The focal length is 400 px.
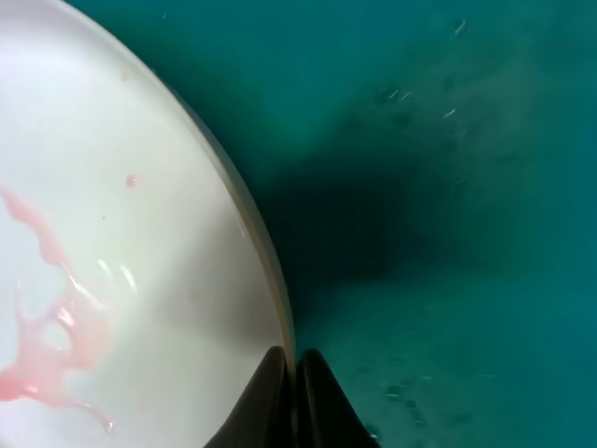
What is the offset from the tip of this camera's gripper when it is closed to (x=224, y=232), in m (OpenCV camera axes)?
(-0.017, -0.032, 0.005)

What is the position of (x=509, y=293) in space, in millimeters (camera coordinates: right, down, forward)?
(60, 20, 116)

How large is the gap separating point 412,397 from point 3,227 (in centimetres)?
14.0

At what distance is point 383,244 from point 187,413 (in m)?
0.077

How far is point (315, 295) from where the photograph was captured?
0.127m

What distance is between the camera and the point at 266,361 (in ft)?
0.273

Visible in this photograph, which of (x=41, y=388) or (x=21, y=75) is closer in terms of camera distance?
(x=21, y=75)

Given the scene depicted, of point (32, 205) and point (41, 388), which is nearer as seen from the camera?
point (32, 205)

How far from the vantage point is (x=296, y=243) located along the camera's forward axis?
0.126 m

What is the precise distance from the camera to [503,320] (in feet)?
0.383

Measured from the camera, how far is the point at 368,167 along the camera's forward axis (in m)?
0.119

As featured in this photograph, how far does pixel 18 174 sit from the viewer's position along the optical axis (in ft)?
0.384

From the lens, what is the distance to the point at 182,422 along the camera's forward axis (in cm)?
12.0

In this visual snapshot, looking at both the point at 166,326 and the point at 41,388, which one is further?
the point at 41,388

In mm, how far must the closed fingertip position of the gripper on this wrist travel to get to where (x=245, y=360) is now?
16

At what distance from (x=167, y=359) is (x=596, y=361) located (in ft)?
0.396

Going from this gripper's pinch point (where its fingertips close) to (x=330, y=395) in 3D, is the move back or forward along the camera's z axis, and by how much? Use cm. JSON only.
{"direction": "back", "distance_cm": 2.6}

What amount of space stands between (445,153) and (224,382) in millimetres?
89

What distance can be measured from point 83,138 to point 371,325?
0.098 meters

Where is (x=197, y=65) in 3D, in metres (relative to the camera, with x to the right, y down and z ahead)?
(-0.032, -0.050, 0.125)

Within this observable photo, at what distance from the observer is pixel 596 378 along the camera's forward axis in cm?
11.4

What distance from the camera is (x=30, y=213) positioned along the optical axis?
0.119 m

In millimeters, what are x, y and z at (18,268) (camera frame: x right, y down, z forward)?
(-91, 14, 129)

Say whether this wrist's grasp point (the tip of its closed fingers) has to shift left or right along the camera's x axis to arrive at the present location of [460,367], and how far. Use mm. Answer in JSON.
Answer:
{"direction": "right", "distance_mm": 50}

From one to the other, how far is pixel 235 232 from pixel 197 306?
24 mm
